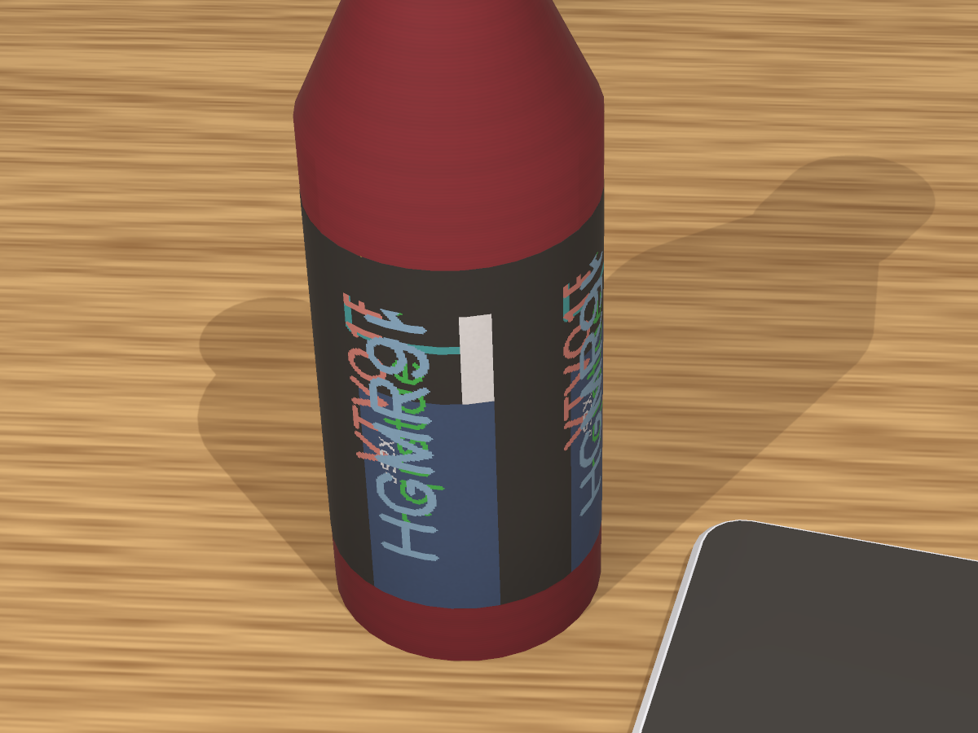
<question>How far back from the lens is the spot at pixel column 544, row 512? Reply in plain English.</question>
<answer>0.441 m from the camera.</answer>
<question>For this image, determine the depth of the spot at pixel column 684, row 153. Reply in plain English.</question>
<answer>It's roughly 0.602 m from the lens.</answer>
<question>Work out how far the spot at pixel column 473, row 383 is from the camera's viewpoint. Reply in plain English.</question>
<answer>About 0.414 m.</answer>
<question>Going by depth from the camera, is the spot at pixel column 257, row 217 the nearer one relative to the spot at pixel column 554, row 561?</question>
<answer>No.</answer>
